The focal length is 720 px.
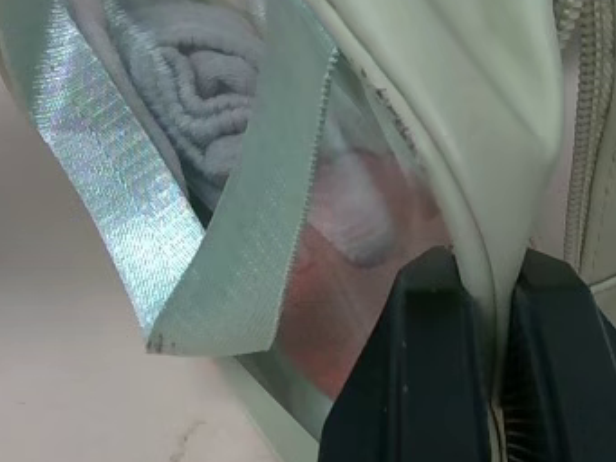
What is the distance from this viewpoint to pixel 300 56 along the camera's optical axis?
9.2 centimetres

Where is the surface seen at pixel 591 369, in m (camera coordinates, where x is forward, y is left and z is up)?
(0.066, -0.027, -0.013)

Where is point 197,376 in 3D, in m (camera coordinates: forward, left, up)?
(0.213, 0.030, -0.042)

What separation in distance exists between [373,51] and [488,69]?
0.02m

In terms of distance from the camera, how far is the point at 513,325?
0.245ft

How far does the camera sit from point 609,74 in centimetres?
9.8

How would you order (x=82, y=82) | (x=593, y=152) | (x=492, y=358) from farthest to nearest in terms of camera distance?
(x=82, y=82)
(x=593, y=152)
(x=492, y=358)

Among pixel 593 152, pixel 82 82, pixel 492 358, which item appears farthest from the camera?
pixel 82 82

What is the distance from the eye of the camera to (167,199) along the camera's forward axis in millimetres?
163

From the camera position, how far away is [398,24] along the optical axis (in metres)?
0.08

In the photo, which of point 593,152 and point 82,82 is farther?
point 82,82

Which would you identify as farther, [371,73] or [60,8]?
[60,8]

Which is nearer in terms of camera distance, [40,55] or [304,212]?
[304,212]

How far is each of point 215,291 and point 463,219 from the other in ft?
0.17

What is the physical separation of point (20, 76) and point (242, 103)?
55 mm

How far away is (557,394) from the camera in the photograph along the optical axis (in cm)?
6.4

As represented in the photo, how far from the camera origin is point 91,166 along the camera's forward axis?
0.17m

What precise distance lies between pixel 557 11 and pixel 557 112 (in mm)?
16

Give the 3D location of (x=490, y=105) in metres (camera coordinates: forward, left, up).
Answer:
(0.083, -0.022, 0.015)

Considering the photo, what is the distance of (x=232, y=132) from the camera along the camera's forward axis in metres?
0.18

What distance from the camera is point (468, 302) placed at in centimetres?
7.6

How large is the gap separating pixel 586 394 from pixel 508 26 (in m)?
0.05

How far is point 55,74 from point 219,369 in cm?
9.2
